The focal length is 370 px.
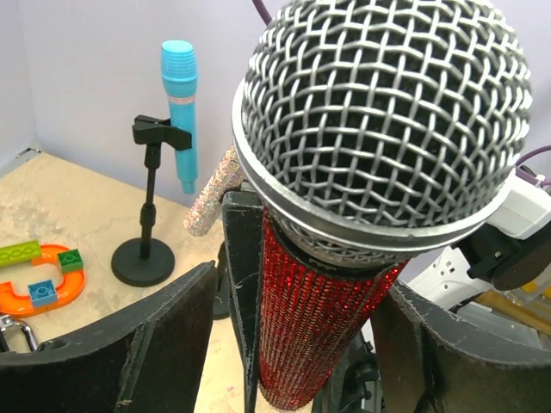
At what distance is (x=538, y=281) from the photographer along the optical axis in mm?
866

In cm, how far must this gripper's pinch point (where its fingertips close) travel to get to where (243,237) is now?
5.5

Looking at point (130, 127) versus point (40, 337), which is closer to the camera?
point (40, 337)

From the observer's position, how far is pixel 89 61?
74.3 cm

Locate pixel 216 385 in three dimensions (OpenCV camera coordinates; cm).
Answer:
(-9.2, 28.4, 59.0)

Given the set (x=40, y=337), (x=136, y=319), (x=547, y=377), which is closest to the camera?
(x=547, y=377)

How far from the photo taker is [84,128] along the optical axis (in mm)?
842

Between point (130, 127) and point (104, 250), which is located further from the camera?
point (130, 127)

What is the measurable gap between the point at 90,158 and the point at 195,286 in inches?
34.35

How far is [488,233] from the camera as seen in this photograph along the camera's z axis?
16.36 inches

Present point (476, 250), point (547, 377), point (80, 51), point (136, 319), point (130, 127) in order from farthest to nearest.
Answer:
1. point (130, 127)
2. point (80, 51)
3. point (476, 250)
4. point (136, 319)
5. point (547, 377)

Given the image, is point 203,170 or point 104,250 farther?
point 203,170

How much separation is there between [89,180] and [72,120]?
131mm

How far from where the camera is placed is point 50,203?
766 mm

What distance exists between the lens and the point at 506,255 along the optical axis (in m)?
0.399

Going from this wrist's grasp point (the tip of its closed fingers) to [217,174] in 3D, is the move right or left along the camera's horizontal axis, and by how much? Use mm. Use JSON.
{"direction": "left", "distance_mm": 84}

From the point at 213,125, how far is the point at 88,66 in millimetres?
261

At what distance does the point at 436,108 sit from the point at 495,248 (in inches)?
16.95

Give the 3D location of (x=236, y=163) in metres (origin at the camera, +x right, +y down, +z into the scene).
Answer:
(-0.049, -0.056, 0.485)

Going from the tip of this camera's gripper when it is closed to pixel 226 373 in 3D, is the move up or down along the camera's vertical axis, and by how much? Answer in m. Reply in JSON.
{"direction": "down", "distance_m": 0.247}

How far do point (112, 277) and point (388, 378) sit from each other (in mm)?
664

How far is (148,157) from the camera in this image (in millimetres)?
559

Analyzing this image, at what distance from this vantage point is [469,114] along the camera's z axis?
0.054 metres

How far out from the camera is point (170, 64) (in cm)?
46.3

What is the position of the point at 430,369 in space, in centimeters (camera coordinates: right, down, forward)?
(3.1, 3.3, 7.1)

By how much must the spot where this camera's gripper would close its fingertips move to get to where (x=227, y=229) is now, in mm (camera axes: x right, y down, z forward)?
(-31, -14, 47)

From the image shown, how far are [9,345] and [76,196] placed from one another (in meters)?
0.326
